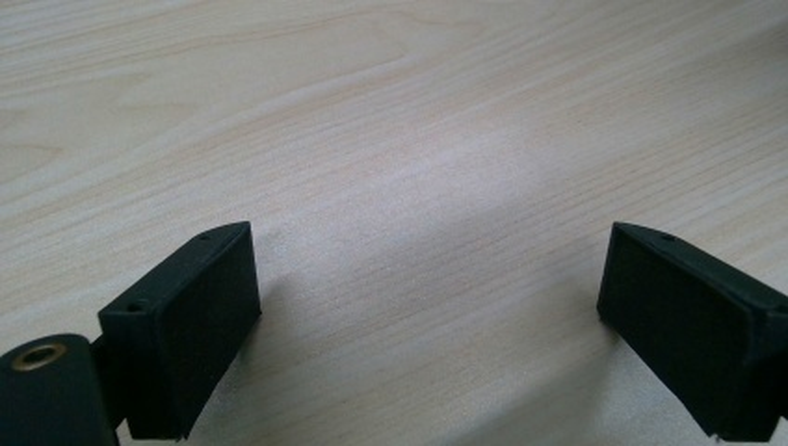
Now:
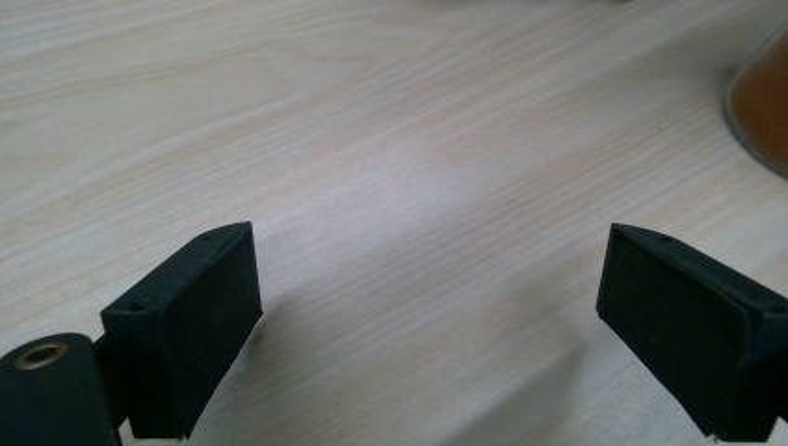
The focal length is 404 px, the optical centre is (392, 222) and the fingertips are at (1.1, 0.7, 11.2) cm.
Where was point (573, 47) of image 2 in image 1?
[696, 17]
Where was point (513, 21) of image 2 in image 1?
out of view
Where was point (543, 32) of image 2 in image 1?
[663, 3]
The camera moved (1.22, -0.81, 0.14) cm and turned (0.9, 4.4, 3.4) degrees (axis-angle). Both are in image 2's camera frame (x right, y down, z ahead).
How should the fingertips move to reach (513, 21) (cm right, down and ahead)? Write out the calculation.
Match in image 1: out of view, so can't triangulate
Depth: about 13.7 cm
Right of the camera = (x - centre x) * depth / focal length = (513 - 392) * 13.7 / 404 = 4.1 cm
Down from the camera = (y - centre y) * depth / focal length = (21 - 222) * 13.7 / 404 = -6.8 cm
From the fingertips = (right, down, depth) - fingertips = (4.1, -6.8, 13.7) - (1.1, 0.7, 11.2) = (3.0, -7.5, 2.5) cm
Between the fingers? no
